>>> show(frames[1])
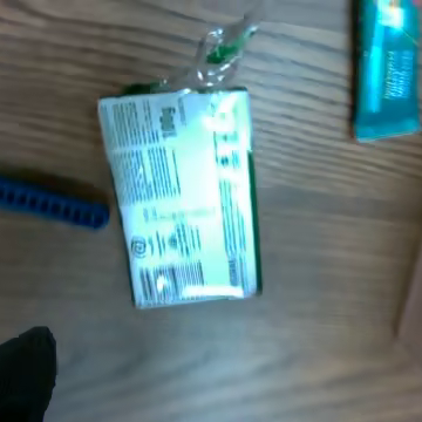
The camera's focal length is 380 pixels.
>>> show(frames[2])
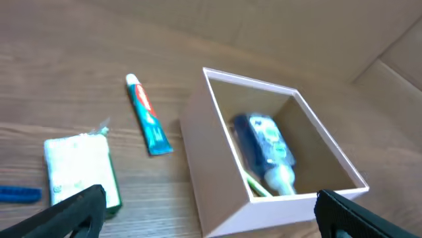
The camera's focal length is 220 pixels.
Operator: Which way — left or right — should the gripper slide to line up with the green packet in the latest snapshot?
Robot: left
